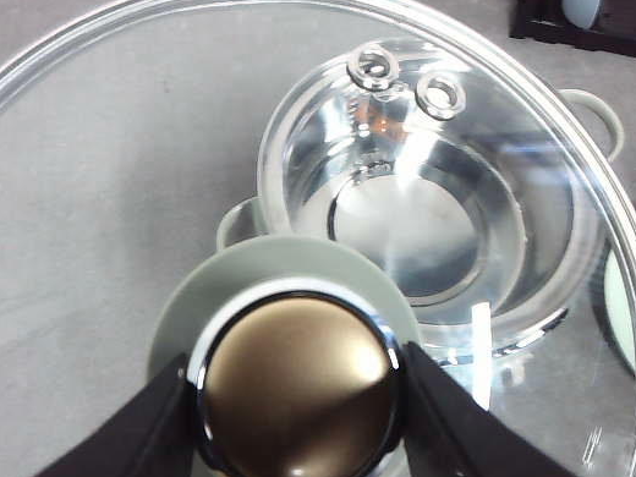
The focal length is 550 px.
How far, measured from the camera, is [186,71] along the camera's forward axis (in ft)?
1.953

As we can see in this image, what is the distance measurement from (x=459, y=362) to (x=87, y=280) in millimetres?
357

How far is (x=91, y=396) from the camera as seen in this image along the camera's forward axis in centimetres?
46.0

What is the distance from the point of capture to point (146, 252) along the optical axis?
51.2 centimetres

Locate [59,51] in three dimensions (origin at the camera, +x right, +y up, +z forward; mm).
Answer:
(-73, 53, 156)

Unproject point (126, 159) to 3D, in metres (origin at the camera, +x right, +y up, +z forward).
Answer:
(-0.191, 0.079, 0.552)

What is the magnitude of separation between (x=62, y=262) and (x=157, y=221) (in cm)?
9.1

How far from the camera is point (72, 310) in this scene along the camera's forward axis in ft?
1.605

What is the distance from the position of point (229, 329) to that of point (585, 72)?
61.6cm

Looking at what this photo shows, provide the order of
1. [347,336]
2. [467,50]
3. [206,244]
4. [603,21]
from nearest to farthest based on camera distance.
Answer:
[347,336] → [467,50] → [206,244] → [603,21]

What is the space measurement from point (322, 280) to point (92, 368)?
0.417 metres

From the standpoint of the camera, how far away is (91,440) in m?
0.085

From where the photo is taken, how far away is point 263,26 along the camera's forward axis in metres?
0.622

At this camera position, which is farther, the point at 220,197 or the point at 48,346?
the point at 220,197

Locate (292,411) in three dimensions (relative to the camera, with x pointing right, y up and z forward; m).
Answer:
(-0.005, -0.032, 0.105)

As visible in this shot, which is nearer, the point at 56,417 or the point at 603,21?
the point at 56,417

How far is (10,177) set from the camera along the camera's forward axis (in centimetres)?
54.0

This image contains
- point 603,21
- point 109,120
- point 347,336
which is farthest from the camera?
point 603,21

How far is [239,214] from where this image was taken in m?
0.403

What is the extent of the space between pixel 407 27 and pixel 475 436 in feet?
0.397

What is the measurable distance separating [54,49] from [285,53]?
0.477 meters

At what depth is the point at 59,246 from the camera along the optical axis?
20.19 inches

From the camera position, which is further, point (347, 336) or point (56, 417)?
point (56, 417)
